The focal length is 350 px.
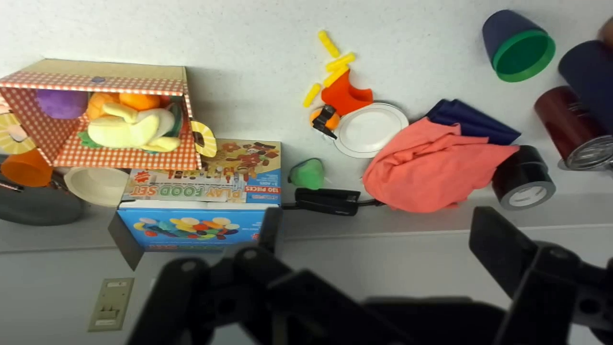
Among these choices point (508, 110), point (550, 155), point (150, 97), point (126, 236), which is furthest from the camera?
point (550, 155)

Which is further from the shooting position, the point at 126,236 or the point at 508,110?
the point at 508,110

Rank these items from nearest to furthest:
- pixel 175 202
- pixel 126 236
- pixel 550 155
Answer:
pixel 175 202, pixel 126 236, pixel 550 155

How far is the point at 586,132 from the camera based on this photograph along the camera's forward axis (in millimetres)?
595

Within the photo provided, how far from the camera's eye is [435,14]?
560 millimetres

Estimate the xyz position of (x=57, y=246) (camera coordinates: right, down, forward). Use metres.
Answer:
(-0.607, 0.179, 0.854)

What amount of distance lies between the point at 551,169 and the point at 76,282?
45.96 inches

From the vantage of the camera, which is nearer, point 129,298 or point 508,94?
point 508,94

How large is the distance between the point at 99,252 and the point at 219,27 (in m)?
0.63

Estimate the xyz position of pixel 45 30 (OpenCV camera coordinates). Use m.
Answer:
(-0.407, -0.221, 0.547)

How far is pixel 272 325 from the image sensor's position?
3.89 inches

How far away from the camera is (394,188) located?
2.640 ft

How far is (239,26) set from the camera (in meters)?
0.56

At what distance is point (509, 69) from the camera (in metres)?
0.56

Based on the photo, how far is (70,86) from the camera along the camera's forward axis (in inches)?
19.82

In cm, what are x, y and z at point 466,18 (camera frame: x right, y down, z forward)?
(25.6, -25.0, 56.7)

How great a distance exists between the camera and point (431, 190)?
0.81 metres

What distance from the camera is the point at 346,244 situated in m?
0.86

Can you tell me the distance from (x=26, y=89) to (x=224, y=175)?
1.100 feet

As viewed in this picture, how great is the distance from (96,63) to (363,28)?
44.4 centimetres

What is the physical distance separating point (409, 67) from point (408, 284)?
0.48 metres

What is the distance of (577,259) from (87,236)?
990mm

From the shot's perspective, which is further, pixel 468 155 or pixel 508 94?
pixel 468 155
